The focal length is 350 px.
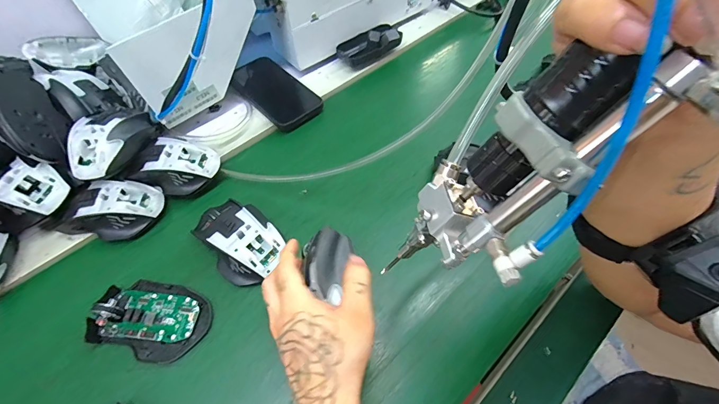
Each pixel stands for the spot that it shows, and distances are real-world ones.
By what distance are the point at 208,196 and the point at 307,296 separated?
9.55 inches

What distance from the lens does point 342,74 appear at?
0.56 meters

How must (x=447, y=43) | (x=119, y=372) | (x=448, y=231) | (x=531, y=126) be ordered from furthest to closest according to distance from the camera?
(x=447, y=43) > (x=119, y=372) > (x=448, y=231) > (x=531, y=126)

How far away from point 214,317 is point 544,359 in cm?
32.7

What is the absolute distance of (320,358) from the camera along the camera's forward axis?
0.25m

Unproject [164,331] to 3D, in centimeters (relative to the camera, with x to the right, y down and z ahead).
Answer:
(-19.4, 13.0, 34.6)

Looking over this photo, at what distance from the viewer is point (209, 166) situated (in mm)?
434

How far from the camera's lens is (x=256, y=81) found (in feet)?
2.21

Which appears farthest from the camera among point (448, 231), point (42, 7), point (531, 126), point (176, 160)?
point (42, 7)

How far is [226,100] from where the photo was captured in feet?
1.74

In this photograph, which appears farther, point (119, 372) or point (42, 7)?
point (42, 7)

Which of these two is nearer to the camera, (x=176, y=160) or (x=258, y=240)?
(x=258, y=240)

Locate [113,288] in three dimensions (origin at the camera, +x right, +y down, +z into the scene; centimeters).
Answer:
(-25.7, 9.1, 36.4)

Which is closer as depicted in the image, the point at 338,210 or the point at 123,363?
the point at 123,363

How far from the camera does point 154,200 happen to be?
0.42 meters

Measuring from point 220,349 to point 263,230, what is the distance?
0.12m

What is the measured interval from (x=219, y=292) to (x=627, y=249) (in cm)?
36.5

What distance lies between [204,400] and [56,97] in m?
0.41

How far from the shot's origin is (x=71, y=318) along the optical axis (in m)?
0.36

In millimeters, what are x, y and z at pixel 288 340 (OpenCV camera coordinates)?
(-54, 105, 264)

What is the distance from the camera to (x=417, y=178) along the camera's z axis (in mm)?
437

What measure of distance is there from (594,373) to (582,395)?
31 millimetres

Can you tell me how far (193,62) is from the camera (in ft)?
1.11
